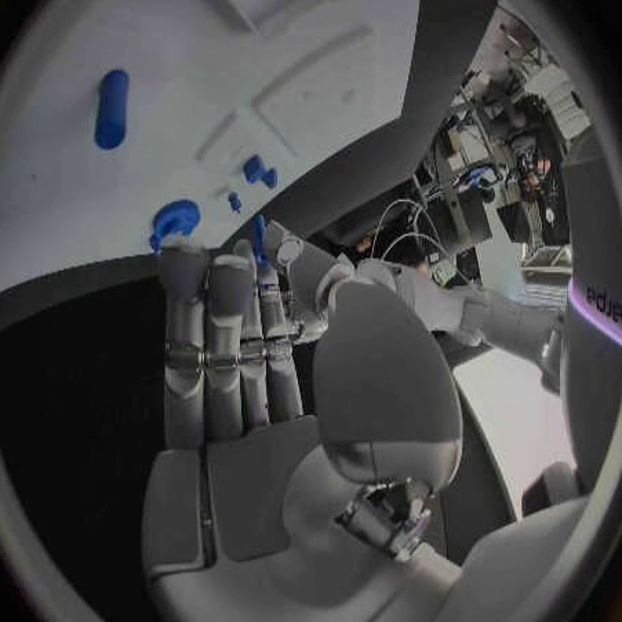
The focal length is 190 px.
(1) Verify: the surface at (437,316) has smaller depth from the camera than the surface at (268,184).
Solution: no
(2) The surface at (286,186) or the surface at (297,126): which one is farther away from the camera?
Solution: the surface at (286,186)
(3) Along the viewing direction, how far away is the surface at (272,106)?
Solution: 123 millimeters
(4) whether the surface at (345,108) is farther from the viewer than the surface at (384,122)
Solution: no
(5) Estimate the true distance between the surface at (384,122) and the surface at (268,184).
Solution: 185 millimeters
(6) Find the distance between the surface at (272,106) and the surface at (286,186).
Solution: 162 millimeters
